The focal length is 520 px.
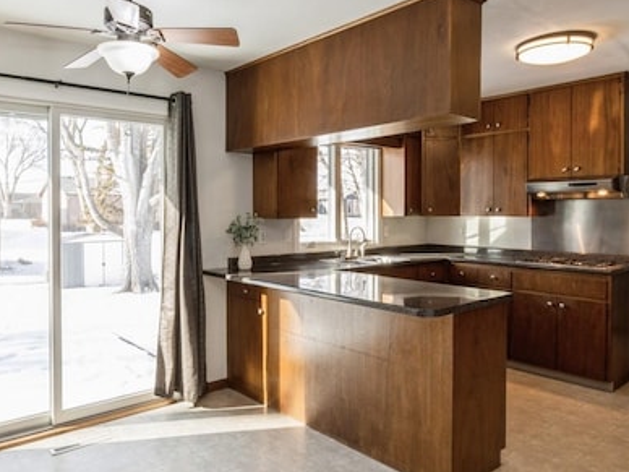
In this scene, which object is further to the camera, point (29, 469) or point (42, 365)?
point (42, 365)

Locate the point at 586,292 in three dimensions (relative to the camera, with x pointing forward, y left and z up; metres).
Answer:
(4.49, -2.13, -0.45)

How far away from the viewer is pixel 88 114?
11.0 ft

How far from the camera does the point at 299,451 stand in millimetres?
3105

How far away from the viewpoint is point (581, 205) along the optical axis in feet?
17.1

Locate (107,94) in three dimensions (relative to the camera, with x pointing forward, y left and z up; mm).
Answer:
(3386, 1435, 979)

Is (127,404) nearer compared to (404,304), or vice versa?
(404,304)

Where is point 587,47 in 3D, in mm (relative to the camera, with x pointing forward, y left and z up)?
(3411, -1643, 1157)

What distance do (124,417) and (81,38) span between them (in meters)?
2.56

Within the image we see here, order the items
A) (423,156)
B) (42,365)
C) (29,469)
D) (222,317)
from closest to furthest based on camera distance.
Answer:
(29,469)
(42,365)
(222,317)
(423,156)

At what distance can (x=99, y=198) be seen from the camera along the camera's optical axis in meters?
3.46

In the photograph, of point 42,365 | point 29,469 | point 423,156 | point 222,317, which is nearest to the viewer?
point 29,469

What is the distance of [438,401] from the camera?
9.03 feet

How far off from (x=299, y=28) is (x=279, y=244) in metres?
1.99

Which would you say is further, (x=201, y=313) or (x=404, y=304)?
(x=201, y=313)

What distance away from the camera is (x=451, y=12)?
2617 millimetres

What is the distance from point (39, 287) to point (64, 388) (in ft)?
2.33

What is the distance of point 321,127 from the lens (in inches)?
128

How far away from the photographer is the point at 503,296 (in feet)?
9.76

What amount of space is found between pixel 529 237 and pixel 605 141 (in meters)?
1.27

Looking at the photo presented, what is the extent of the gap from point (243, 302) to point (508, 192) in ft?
9.45

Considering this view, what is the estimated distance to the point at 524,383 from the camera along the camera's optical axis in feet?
14.9

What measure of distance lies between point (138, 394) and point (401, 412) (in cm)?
192
